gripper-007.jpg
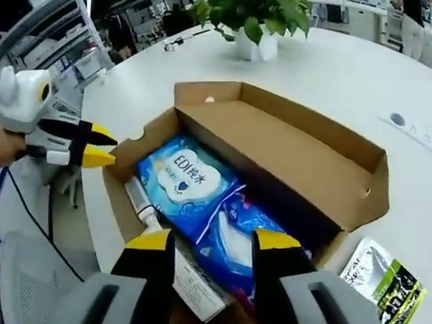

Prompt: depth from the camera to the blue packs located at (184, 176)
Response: 26.2 centimetres

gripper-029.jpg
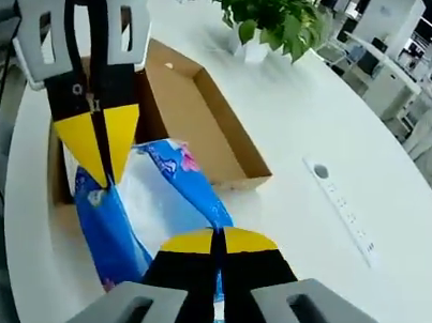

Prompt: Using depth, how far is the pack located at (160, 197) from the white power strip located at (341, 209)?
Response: 41.5 centimetres

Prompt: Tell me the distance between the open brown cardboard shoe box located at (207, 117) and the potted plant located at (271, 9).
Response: 37.3 centimetres

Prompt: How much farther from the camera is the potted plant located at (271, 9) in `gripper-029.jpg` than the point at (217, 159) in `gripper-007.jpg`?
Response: 23.6 centimetres

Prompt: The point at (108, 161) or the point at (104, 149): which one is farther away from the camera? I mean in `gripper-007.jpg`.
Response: The point at (104, 149)

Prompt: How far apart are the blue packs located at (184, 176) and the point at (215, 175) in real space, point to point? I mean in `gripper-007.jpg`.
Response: 4.5 centimetres

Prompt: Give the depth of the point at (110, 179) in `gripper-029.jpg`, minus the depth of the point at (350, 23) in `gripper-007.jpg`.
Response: -149.8 centimetres

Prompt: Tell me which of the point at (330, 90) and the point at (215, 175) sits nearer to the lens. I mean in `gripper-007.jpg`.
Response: The point at (215, 175)

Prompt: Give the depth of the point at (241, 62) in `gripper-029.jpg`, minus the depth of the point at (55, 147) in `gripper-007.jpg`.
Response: 50.3 centimetres

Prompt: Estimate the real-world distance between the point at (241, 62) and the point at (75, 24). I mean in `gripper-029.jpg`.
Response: 59.9 centimetres

